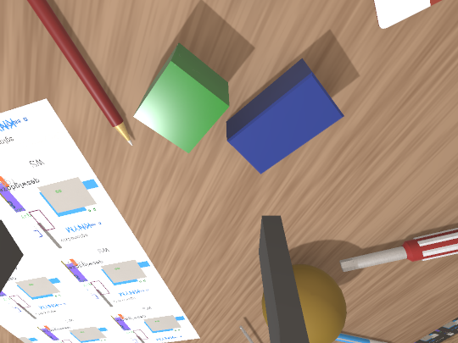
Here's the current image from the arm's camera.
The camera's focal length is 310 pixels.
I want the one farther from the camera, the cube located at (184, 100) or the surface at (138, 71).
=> The surface at (138, 71)
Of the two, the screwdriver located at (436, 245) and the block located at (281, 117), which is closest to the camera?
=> The block
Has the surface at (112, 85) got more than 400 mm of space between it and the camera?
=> No
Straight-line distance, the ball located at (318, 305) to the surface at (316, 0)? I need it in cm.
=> 19.3 cm
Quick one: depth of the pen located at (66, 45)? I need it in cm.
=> 16.3 cm
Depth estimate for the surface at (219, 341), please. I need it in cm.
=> 35.3 cm
